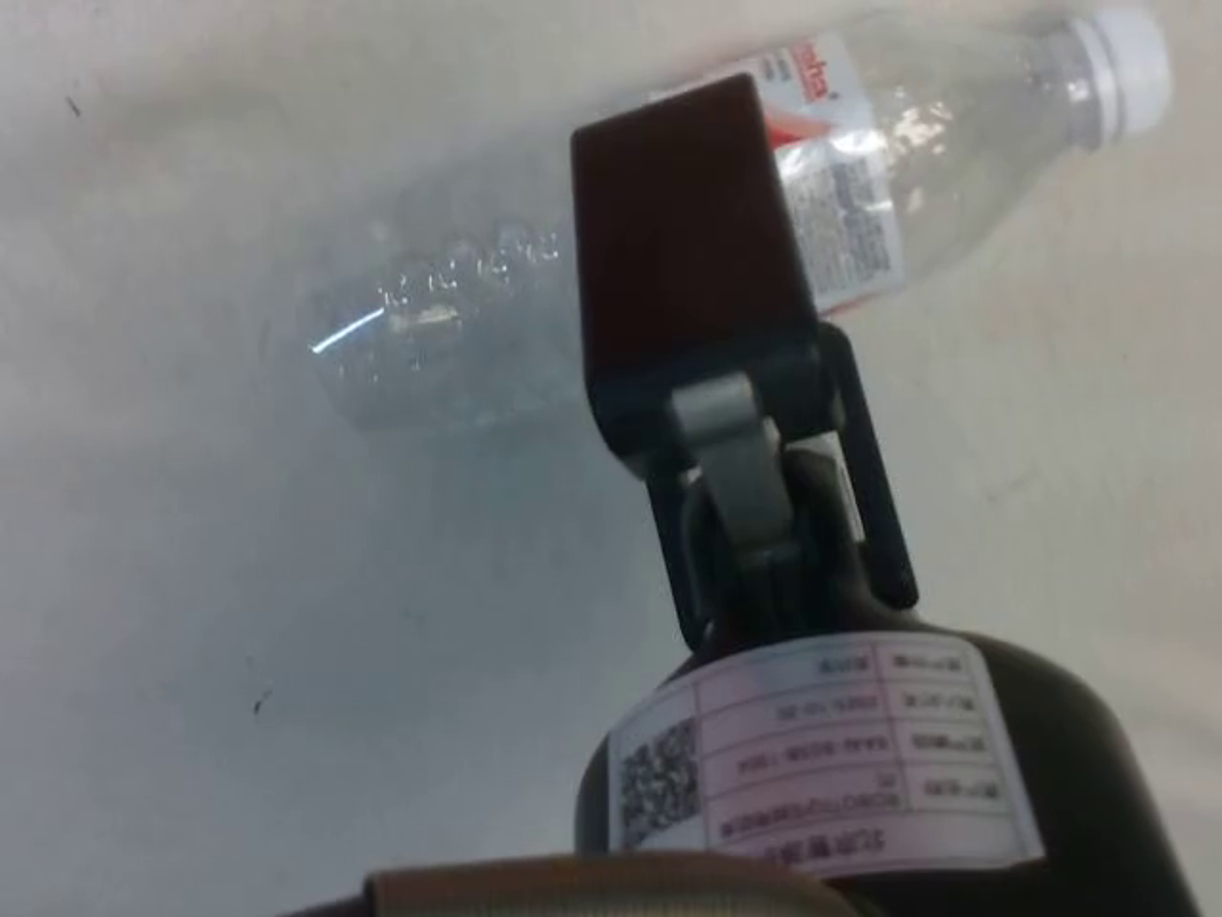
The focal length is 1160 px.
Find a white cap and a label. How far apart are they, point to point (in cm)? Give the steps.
White cap: at (1121, 39), depth ≈ 28.2 cm
Label: at (829, 144), depth ≈ 27.5 cm
Difference across the image ≈ 7.6 cm
Depth difference = 28.2 − 27.5 = 0.7 cm
Straight-line distance = √(difference across the image² + depth difference²) = √(7.6² + 0.7²) = 7.6 cm
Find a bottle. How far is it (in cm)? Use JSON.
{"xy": [913, 125], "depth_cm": 27.6}
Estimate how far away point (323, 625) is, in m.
0.45
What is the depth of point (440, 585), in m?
0.44
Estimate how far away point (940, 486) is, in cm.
42.1
